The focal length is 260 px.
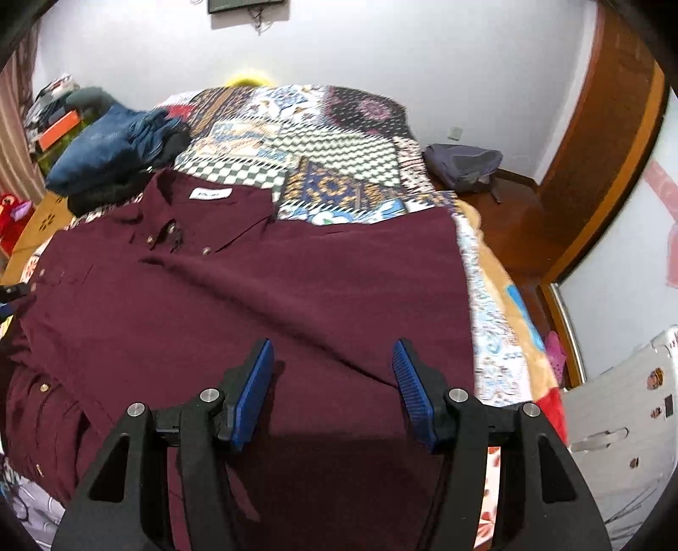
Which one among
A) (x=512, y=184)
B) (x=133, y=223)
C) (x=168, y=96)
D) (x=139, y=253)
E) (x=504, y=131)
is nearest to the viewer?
(x=139, y=253)

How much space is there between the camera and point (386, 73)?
104.7 centimetres

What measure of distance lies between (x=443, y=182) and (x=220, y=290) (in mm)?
1440

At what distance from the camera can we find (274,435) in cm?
11.1

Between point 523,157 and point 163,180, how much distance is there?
2083 millimetres

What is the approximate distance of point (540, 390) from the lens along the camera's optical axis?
17.5 centimetres

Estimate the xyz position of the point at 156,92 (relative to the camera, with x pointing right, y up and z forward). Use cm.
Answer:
(-103.1, 112.0, 97.5)

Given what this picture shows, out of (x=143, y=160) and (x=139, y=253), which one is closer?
(x=139, y=253)

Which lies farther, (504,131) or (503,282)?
(504,131)

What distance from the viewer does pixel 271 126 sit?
51.6cm

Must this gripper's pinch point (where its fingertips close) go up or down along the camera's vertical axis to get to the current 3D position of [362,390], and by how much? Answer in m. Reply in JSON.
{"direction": "down", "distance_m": 0.021}

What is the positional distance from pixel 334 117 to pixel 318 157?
208 millimetres

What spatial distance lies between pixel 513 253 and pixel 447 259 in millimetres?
1228

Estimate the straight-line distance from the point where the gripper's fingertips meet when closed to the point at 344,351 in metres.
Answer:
0.016

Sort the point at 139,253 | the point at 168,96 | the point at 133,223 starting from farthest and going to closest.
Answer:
the point at 168,96, the point at 133,223, the point at 139,253

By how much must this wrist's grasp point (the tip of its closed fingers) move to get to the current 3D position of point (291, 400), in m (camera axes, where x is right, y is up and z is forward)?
(-0.021, -0.025, -0.004)

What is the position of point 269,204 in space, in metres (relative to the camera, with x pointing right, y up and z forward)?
(-0.076, 0.096, 0.310)

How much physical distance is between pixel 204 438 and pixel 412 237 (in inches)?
7.61

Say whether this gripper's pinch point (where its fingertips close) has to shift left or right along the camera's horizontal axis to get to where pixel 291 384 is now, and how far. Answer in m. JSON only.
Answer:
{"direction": "left", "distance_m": 0.022}

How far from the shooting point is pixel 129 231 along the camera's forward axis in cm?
27.1

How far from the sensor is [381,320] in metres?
0.159

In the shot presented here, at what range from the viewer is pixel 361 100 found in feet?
1.974

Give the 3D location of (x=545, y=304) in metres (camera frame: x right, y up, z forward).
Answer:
(0.963, -0.104, 0.887)

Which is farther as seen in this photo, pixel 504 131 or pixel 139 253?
pixel 504 131

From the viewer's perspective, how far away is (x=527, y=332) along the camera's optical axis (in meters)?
0.222

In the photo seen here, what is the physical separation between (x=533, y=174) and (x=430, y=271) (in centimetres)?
213.3

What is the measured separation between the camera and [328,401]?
0.126 metres
